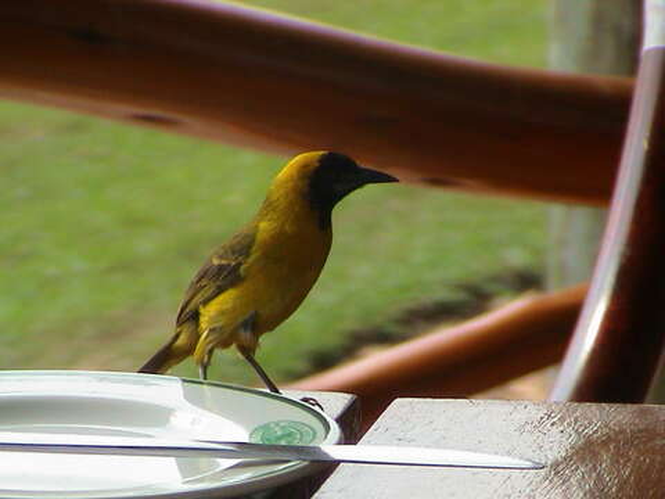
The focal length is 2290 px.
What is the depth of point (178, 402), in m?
1.309
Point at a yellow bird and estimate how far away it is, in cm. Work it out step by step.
Pixel: (265, 265)
Edges: (165, 370), (348, 160)
Size in the image = √((348 − 165)² + (370 − 160)²) = 279 px
Physical size ≈ 15.5 cm
Distance from the camera = focal length × physical size / size in the image = 2290 × 15.5 / 279 = 127.2 cm
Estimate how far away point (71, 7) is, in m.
1.727
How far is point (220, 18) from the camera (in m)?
1.824
